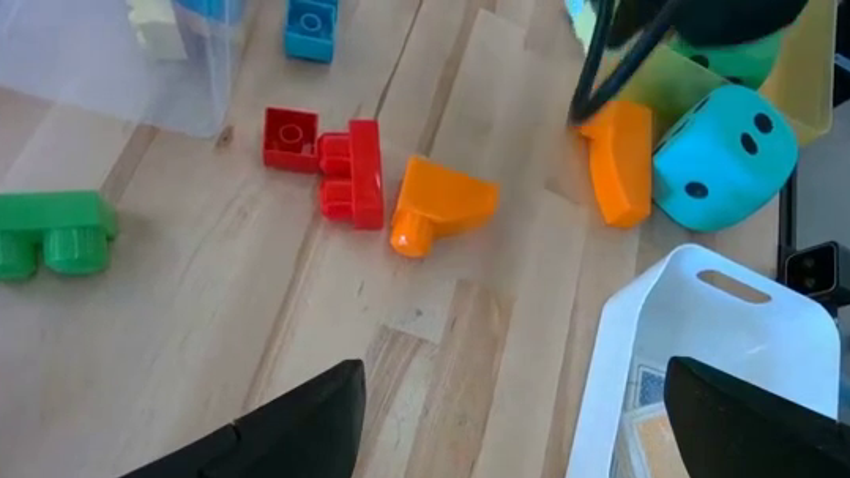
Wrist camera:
Q: How far must the arm move sideways so the gripper is aligned with the orange block located at (448,199)? Roughly is fine.
A: 3 cm to the left
Q: How far must the arm move sideways so the gripper is aligned with the green two-stud block located at (63,223)? Roughly is fine.
A: 22 cm to the left
Q: Let me know the depth of the green two-stud block located at (63,223). Roughly is fine.
A: 26 cm
